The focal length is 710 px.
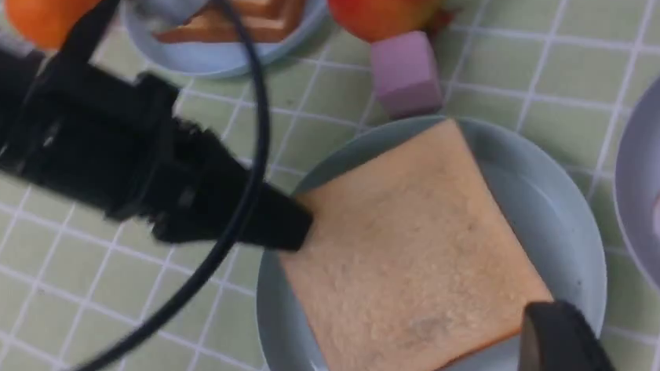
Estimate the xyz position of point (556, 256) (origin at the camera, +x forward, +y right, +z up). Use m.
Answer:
(0.360, 0.115, -0.036)

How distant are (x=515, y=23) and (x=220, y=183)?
215 mm

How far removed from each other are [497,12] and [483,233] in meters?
0.161

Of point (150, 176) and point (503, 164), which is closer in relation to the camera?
point (150, 176)

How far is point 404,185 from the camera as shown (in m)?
0.365

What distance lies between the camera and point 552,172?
1.196 ft

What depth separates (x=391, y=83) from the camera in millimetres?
404

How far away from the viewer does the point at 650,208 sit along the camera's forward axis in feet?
1.146

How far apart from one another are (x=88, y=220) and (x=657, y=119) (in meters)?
0.369

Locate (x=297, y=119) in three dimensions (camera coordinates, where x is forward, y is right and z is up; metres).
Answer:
(0.465, -0.022, 0.043)

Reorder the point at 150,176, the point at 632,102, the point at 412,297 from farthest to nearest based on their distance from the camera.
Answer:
the point at 632,102, the point at 412,297, the point at 150,176

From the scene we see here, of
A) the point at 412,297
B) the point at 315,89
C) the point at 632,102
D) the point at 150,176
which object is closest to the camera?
the point at 150,176

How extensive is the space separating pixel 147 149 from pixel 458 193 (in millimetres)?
152

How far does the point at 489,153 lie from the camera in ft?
1.289

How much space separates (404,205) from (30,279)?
288mm

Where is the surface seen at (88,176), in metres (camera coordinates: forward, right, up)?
(0.313, -0.105, 0.004)

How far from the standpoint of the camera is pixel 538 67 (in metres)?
0.411

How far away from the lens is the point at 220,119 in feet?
1.611

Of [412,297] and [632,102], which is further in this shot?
[632,102]

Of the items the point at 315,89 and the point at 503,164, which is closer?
the point at 503,164

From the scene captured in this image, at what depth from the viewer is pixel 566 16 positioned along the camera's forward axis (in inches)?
16.50

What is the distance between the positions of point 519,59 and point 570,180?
9.7 centimetres

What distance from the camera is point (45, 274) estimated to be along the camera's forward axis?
0.499 meters
